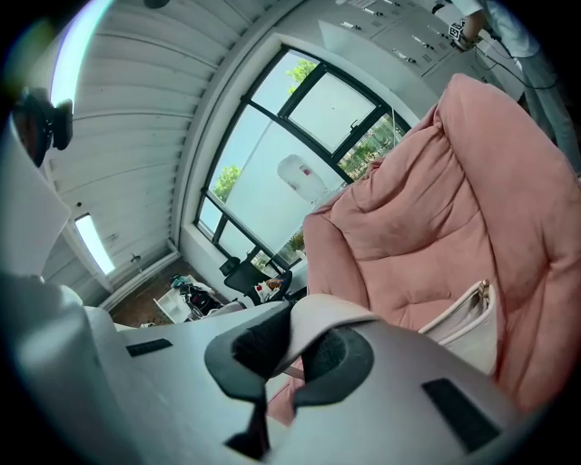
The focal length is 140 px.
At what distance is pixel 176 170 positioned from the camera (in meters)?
1.697

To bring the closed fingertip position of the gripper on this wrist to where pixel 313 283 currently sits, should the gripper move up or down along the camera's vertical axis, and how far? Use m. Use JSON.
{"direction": "down", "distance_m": 0.107}

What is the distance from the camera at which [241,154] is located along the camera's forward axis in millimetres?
1777

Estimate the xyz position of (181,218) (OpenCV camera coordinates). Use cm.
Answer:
(-228.1, -33.3, 229.9)

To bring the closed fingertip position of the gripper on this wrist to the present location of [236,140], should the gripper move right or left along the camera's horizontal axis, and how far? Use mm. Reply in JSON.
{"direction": "left", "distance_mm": 843}

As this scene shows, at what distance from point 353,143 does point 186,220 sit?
3131 millimetres

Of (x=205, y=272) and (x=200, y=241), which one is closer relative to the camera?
(x=200, y=241)

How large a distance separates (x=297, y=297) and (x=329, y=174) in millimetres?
1772

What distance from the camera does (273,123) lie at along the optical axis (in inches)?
57.77

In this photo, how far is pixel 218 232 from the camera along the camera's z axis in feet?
8.181

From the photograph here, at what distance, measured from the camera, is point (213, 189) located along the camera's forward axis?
85.19 inches

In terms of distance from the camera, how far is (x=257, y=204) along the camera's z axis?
2.039 meters

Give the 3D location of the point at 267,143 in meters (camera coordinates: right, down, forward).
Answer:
(-0.357, -1.226, 1.610)

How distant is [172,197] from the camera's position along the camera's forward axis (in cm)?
198.8

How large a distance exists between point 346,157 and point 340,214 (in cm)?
140.3

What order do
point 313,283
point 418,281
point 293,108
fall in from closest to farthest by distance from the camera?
1. point 418,281
2. point 313,283
3. point 293,108

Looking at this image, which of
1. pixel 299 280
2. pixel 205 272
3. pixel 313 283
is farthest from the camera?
pixel 205 272

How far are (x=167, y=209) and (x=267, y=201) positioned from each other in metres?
2.022

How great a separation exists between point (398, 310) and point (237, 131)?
8.029 feet

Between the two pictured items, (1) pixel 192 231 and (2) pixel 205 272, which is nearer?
(1) pixel 192 231

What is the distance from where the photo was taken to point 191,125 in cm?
132.7

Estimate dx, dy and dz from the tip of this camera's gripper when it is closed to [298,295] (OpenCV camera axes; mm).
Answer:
(70, 888, 1912)

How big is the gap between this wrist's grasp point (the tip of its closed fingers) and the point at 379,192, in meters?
0.307

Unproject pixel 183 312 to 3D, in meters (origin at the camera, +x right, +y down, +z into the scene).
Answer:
(-2.223, 1.572, 2.096)

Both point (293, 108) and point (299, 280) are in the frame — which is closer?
point (293, 108)

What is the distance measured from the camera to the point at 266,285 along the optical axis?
1528 mm

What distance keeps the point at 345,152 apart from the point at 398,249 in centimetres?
150.3
